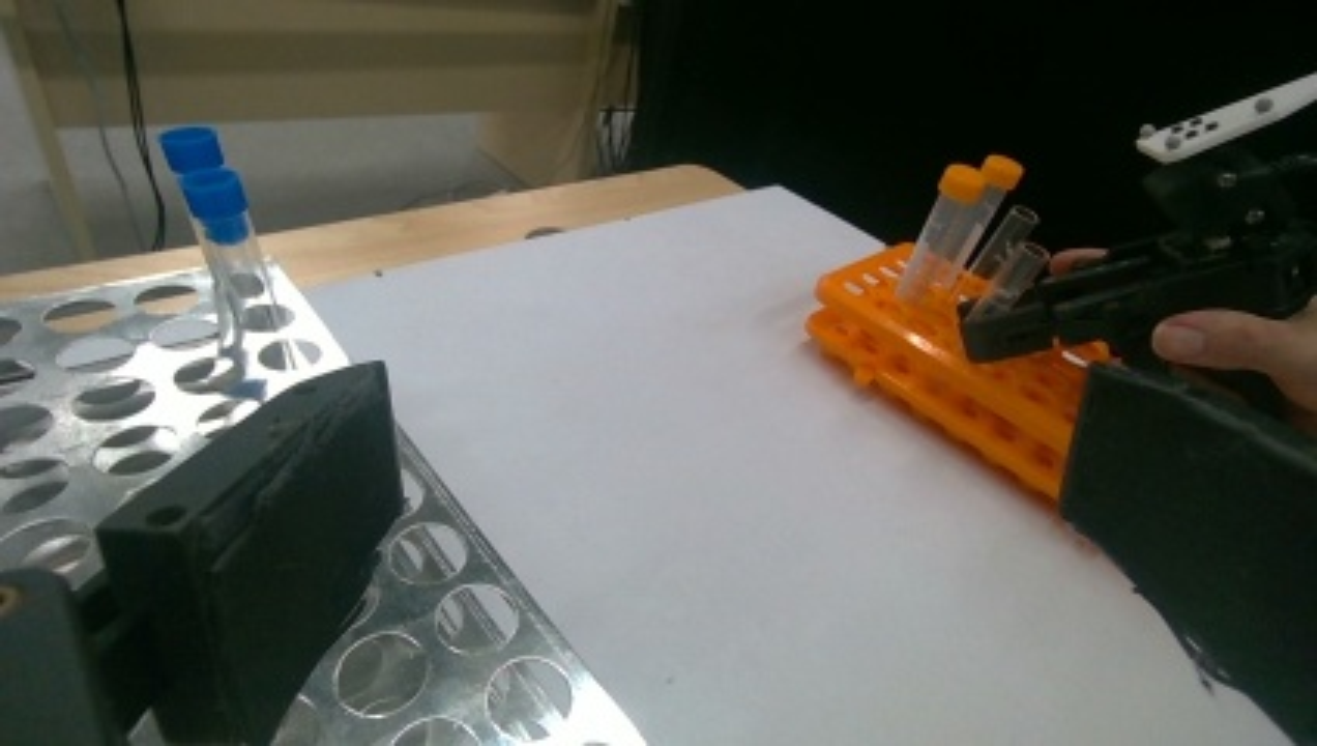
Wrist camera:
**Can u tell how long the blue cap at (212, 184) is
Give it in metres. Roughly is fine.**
Estimated 0.02 m.

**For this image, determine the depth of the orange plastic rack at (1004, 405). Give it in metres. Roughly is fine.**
Depth: 0.34 m.

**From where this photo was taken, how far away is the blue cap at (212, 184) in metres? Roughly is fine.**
I'd estimate 0.20 m.

